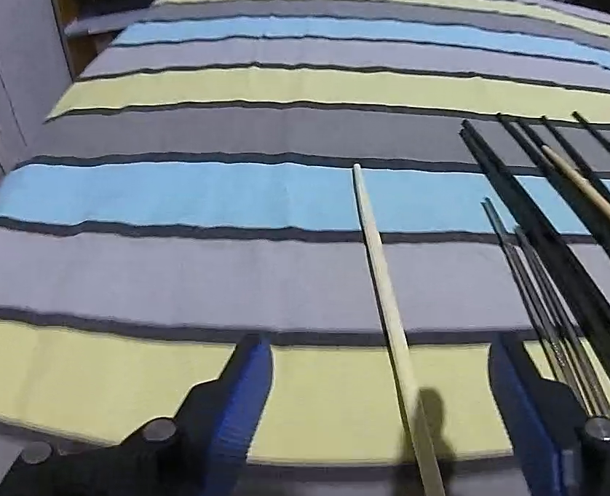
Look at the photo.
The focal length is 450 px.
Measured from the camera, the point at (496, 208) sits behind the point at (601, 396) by 6.9 centimetres.
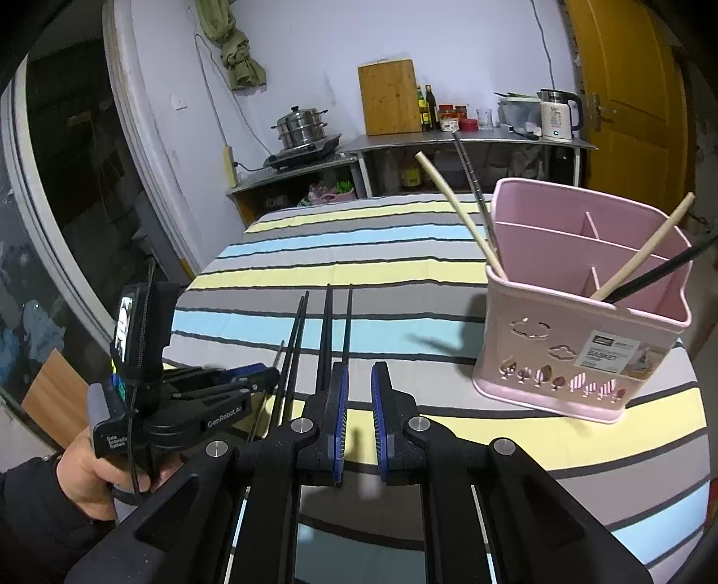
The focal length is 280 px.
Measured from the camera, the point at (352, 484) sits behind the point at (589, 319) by 5.7 centimetres.
